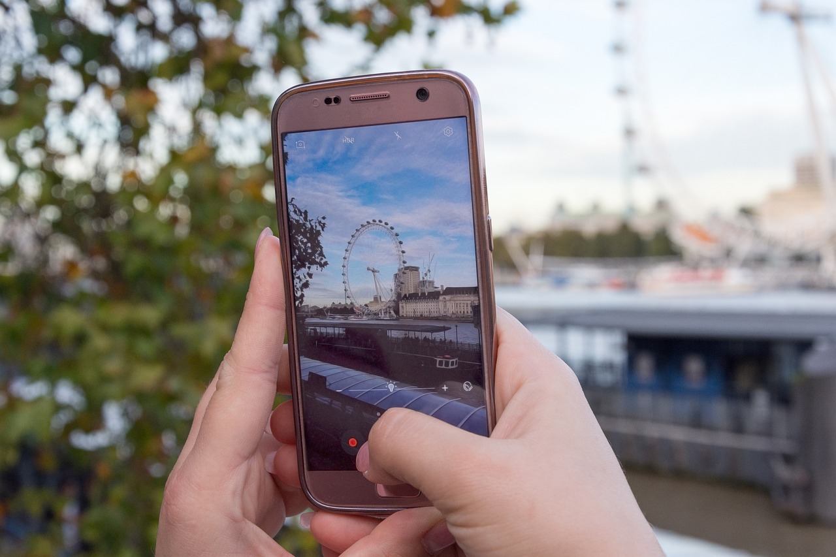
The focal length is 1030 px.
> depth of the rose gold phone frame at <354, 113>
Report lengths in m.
~0.333 m
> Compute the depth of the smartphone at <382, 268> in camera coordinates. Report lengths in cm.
~32.4 cm
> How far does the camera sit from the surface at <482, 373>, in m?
~0.321 m
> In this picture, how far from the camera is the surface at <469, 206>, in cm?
~32.0 cm
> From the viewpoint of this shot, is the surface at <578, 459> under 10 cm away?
no
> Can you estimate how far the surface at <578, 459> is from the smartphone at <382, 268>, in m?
~0.090 m
